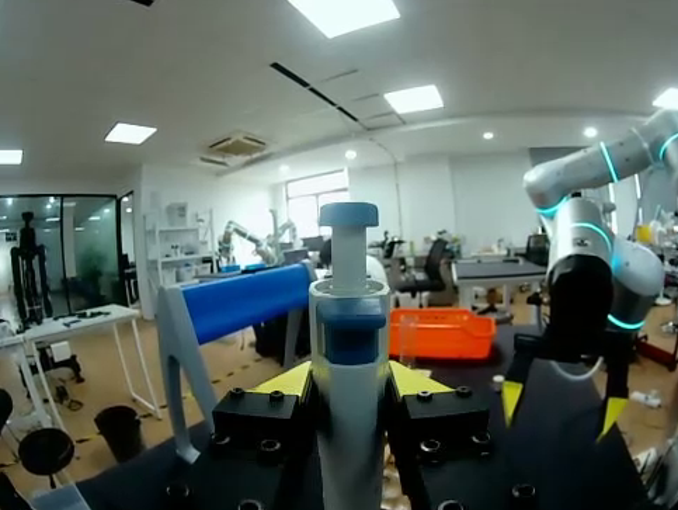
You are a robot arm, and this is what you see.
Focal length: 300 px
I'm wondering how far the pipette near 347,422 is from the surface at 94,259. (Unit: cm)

622.4 cm

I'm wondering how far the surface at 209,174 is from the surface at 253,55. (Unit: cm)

363.8 cm

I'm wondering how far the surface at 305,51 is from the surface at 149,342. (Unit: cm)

358.7 cm

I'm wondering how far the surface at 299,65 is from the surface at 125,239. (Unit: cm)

484.5 cm

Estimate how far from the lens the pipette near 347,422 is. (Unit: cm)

7.7 cm

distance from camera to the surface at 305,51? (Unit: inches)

80.8 in

